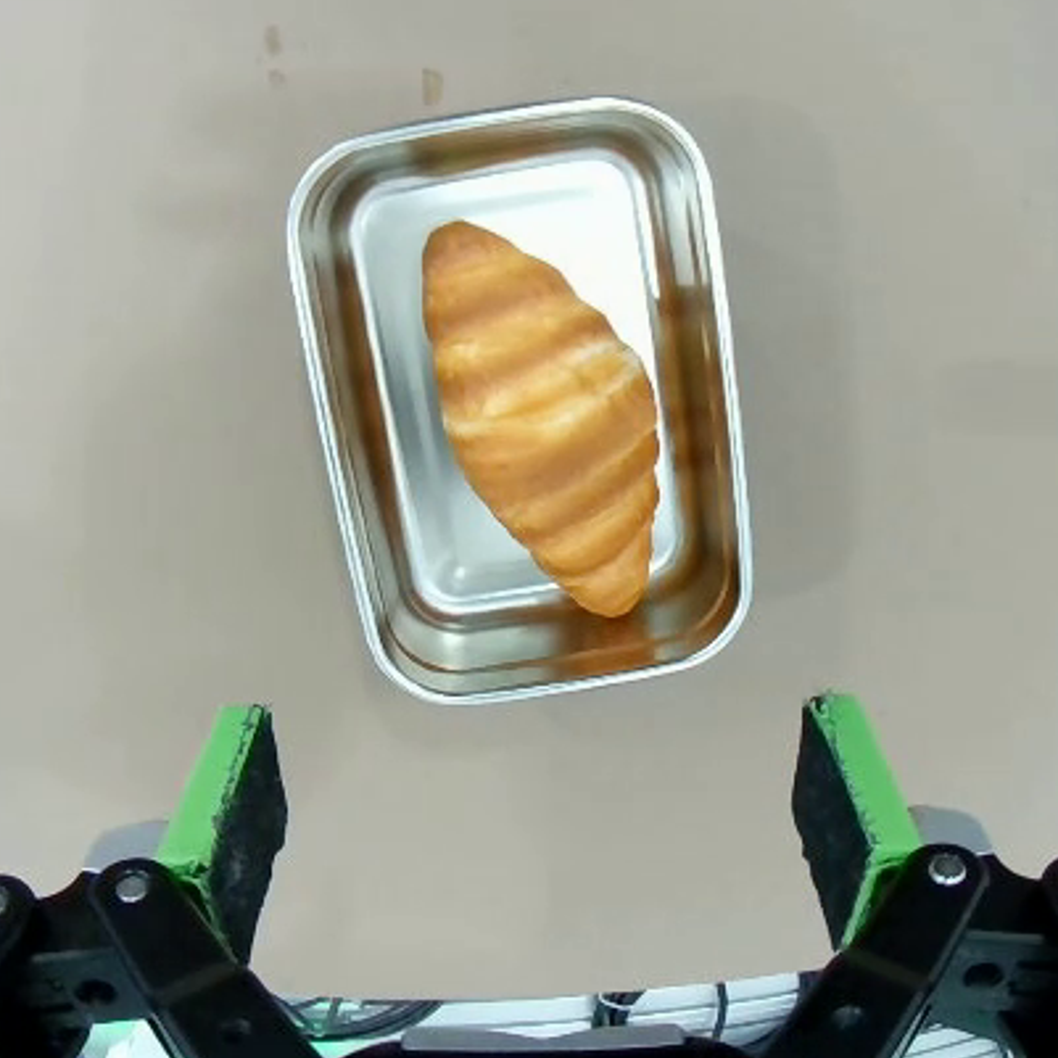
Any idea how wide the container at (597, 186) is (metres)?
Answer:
My estimate is 0.133 m.
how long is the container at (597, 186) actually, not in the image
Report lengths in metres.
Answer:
It's 0.195 m long.
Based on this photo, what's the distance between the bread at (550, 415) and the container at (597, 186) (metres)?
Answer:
I'd say 0.085 m.
